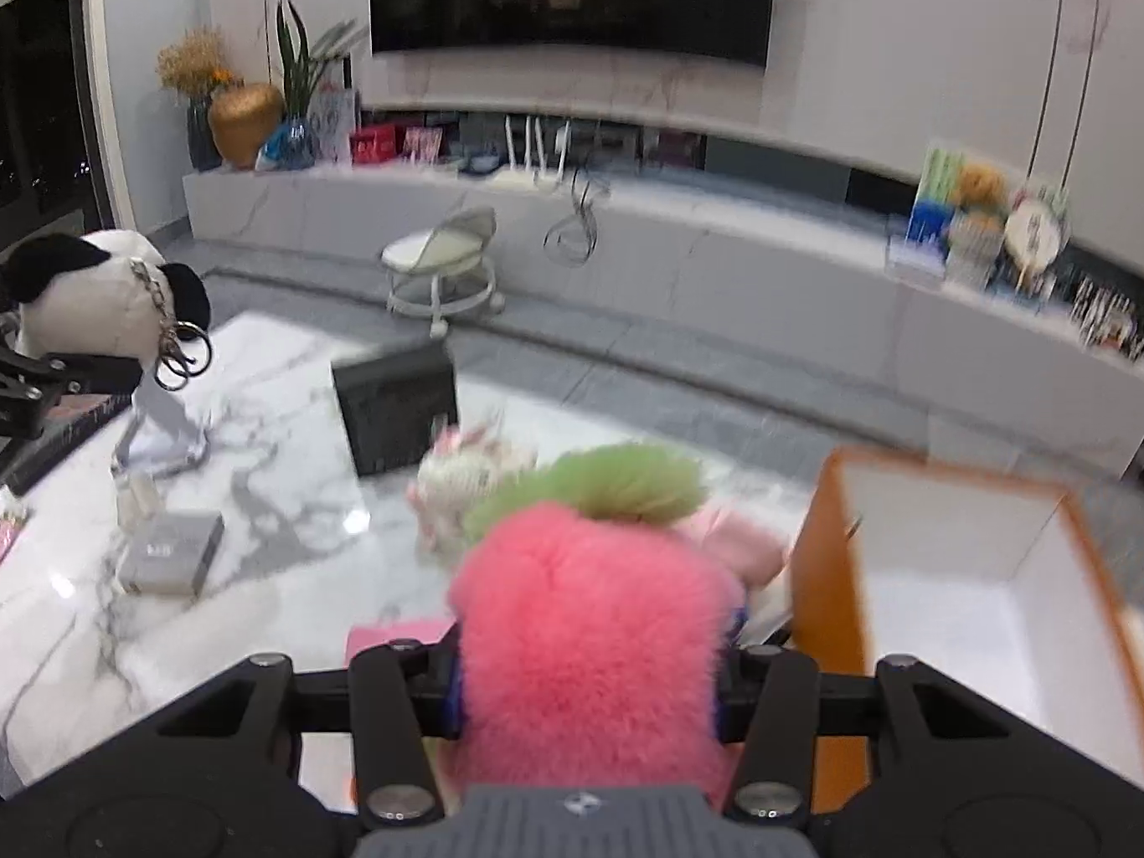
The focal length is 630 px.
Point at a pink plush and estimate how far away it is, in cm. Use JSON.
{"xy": [595, 627], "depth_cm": 10.2}
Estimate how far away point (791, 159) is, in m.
1.474
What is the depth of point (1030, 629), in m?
0.408
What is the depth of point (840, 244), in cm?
139.0
